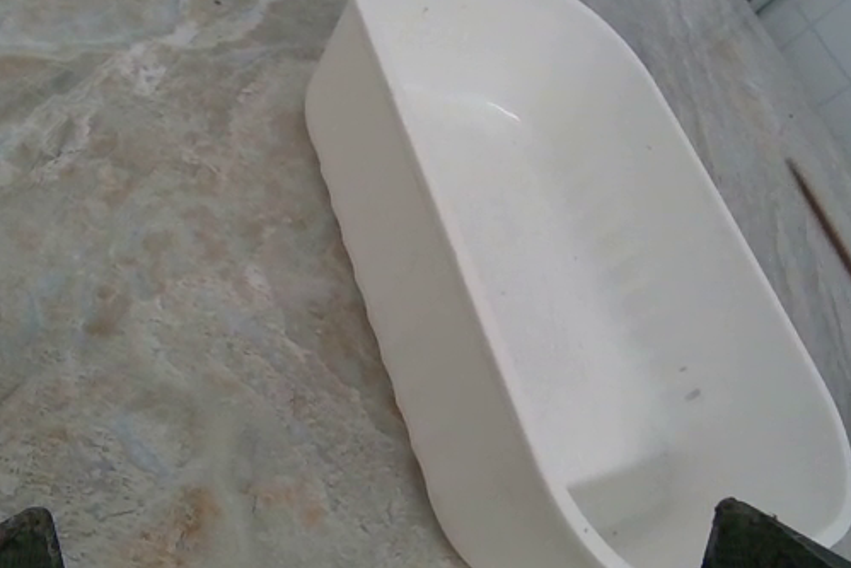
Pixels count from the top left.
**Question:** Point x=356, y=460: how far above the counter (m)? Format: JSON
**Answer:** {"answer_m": 0.000}

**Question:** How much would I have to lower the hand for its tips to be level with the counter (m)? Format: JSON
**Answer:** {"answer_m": 0.097}

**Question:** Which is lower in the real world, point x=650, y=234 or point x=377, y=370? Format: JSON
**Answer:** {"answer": "point x=377, y=370"}

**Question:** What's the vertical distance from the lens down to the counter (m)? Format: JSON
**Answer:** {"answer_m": 0.182}

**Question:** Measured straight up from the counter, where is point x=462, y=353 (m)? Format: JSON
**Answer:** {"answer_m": 0.052}

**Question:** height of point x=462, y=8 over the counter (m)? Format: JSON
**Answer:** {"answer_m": 0.048}

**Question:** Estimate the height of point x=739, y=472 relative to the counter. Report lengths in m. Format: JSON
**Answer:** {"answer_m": 0.031}

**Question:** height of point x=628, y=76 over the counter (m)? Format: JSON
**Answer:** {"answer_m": 0.061}

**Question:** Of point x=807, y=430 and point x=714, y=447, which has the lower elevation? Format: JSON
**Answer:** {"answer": "point x=714, y=447"}

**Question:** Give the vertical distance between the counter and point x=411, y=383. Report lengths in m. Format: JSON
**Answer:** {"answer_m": 0.020}

